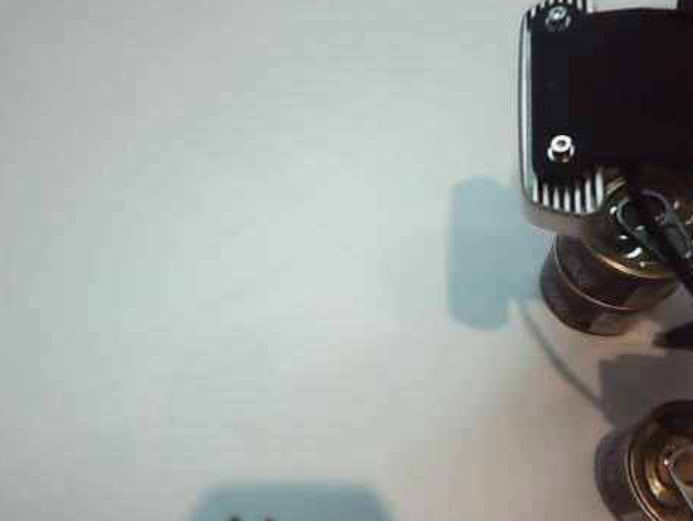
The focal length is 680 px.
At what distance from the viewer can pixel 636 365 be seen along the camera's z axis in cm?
31.5

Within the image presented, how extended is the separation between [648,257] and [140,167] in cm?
26.4

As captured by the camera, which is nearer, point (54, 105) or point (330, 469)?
point (330, 469)

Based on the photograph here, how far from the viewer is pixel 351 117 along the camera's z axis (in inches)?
15.19

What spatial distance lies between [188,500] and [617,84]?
23.9 centimetres

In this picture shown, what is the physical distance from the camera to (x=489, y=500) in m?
0.294

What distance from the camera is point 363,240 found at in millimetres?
352

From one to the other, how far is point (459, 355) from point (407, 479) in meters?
0.063

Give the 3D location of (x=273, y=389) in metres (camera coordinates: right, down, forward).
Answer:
(-0.035, 0.061, 0.321)

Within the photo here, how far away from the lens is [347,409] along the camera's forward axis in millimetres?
315

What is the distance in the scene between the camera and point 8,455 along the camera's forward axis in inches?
12.42

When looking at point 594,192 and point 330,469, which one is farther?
point 330,469

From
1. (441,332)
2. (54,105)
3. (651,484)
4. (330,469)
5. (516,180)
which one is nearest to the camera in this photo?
(651,484)

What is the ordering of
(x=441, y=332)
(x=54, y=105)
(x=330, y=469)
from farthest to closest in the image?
(x=54, y=105)
(x=441, y=332)
(x=330, y=469)

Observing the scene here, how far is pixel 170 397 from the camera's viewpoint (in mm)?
323

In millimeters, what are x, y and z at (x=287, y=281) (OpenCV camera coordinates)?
(-30, 11, 345)

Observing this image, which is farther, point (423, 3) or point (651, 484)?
point (423, 3)

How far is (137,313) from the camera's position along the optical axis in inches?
13.50

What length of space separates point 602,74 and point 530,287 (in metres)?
0.154

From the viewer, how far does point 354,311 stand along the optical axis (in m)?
0.336

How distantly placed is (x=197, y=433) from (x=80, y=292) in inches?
3.98

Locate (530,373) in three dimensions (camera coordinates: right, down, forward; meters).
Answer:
(0.084, 0.052, 0.317)

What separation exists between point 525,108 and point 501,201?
15.8 cm
